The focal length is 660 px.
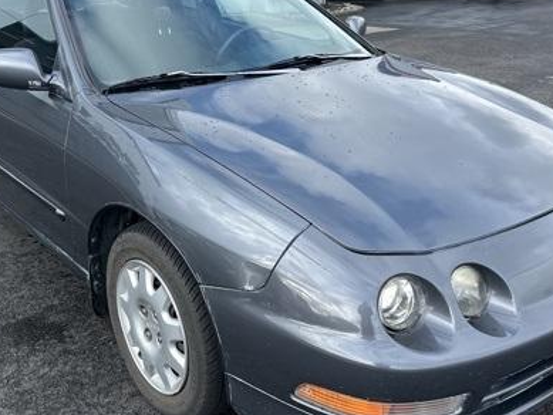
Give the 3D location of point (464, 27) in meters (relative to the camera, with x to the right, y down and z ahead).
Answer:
(3.29, -3.16, 11.54)

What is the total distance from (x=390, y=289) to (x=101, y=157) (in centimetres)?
113

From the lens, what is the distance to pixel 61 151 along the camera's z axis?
249 cm

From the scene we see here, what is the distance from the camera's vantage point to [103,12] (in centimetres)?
271

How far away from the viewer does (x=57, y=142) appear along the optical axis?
2.51 meters

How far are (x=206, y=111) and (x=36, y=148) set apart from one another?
83cm

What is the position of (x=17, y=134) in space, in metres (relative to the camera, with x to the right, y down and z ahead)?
(-1.11, -0.31, 2.80)

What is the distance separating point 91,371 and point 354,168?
4.28 feet

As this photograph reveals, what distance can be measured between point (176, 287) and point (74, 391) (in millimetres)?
769

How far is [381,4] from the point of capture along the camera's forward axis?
15884 mm

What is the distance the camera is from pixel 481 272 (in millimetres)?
1785

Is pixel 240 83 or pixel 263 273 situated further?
pixel 240 83

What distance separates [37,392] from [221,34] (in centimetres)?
163

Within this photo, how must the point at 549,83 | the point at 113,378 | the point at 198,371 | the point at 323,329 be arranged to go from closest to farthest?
the point at 323,329 < the point at 198,371 < the point at 113,378 < the point at 549,83

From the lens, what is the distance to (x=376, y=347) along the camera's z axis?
5.37ft

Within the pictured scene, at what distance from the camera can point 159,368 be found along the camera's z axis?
2.22m

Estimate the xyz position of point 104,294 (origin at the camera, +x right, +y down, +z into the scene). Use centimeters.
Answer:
(-66, 33, 255)

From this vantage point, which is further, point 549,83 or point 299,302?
point 549,83

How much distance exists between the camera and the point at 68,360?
8.54 ft

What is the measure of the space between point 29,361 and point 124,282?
63 cm

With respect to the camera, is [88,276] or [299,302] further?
[88,276]

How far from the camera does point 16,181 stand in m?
2.94

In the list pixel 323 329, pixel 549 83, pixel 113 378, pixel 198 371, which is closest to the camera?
pixel 323 329
